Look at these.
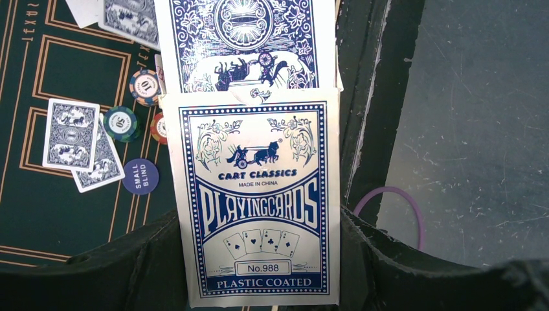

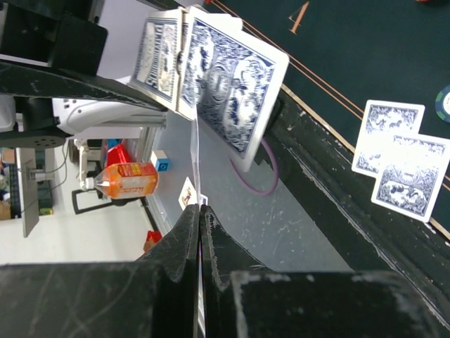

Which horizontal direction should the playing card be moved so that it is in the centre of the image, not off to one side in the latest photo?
left
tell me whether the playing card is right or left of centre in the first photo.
left
